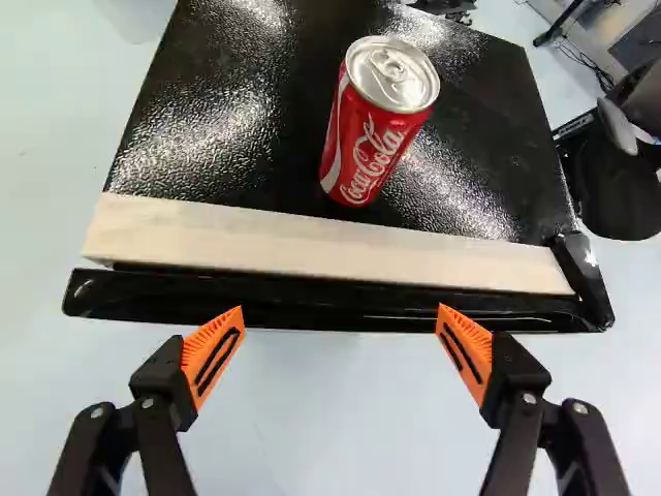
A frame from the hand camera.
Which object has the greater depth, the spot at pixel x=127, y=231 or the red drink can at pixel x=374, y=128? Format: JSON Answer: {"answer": "spot at pixel x=127, y=231"}
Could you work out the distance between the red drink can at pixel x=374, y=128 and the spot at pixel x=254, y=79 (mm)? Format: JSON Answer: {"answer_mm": 169}
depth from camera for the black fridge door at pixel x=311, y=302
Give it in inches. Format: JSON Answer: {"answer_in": 7.4}
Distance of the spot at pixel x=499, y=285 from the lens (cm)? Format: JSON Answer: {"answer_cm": 23.2}
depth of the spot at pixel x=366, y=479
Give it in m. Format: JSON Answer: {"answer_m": 0.843}
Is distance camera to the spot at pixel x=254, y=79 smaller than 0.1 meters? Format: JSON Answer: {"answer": false}
